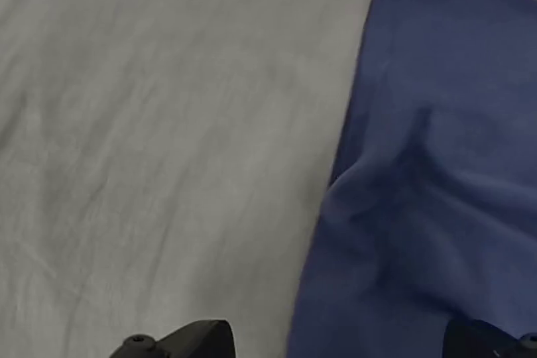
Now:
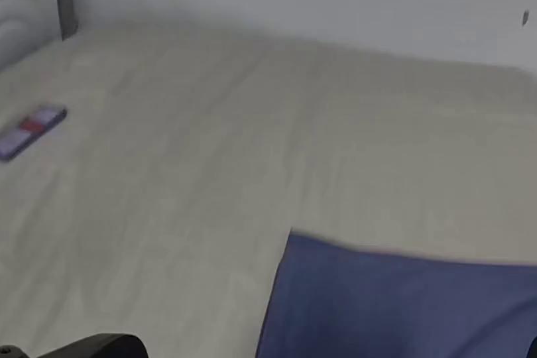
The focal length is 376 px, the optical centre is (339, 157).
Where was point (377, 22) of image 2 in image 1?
out of view
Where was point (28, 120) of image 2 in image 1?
out of view
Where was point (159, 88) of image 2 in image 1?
out of view
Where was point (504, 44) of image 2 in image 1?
out of view
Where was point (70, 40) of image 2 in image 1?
out of view
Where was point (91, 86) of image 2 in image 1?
out of view
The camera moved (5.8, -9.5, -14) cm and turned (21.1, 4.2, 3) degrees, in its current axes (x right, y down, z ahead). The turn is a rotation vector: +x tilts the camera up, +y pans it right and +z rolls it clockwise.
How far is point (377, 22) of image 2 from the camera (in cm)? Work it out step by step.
Same point in image 1: out of view, so can't triangulate
Depth ≈ 111.1 cm
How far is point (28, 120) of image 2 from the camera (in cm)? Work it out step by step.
Same point in image 1: out of view, so can't triangulate
Depth ≈ 55.5 cm
